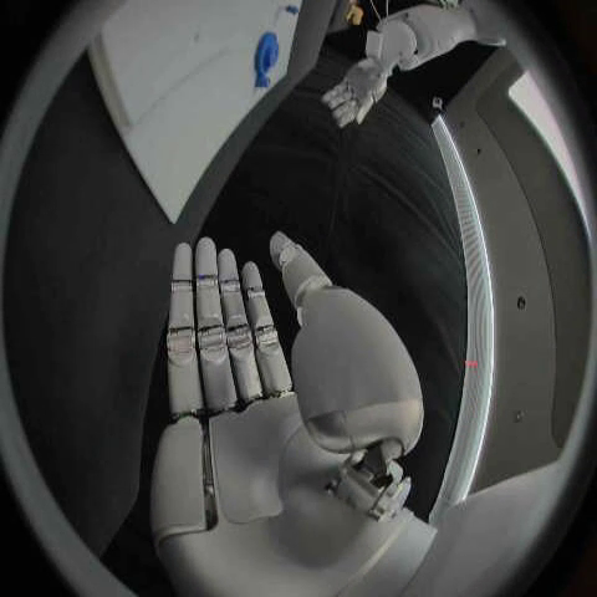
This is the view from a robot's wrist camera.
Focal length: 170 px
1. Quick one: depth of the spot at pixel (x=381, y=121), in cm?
121.7
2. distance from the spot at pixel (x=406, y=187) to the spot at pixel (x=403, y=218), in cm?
33.0
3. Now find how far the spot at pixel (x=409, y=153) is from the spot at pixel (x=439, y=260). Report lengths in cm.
98.4
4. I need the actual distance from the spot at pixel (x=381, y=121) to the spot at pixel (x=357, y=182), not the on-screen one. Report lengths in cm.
104.9
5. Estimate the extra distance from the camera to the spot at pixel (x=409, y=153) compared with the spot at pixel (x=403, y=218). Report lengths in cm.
27.7
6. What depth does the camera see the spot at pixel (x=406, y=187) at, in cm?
109.0
